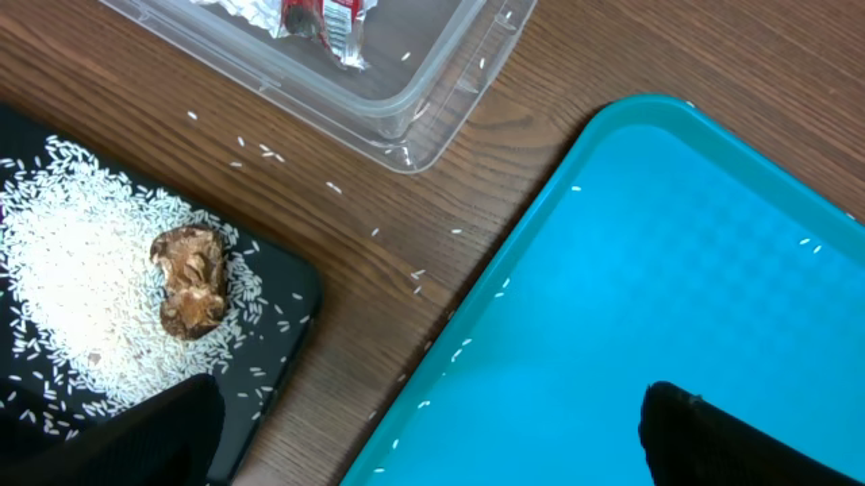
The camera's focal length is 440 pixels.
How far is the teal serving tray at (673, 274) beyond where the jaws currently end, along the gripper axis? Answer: Estimated 17.3 cm.
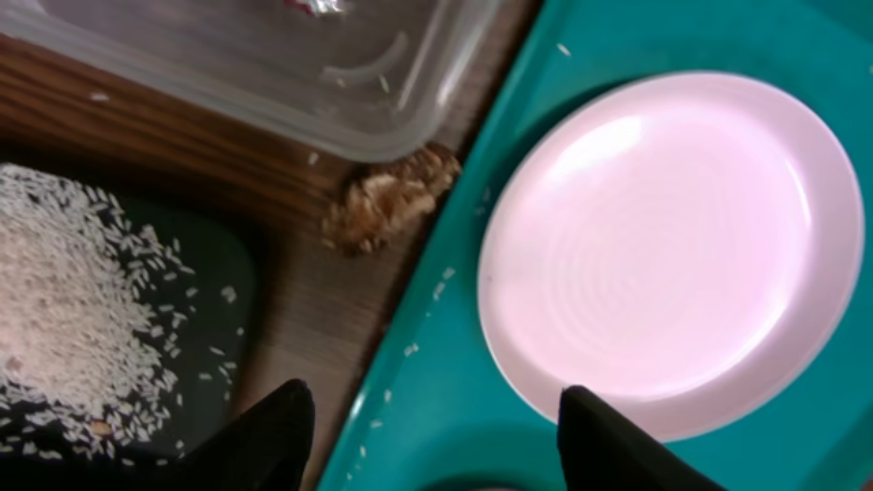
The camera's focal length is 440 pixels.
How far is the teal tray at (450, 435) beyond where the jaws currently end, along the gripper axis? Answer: Estimated 11.1 cm.
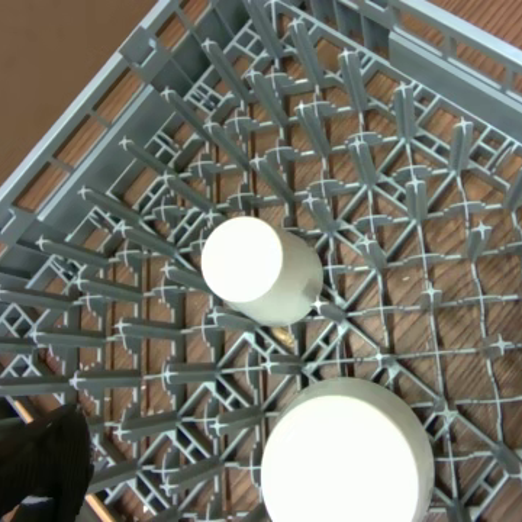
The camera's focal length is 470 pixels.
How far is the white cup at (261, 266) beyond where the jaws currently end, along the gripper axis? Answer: Estimated 20.3 cm.
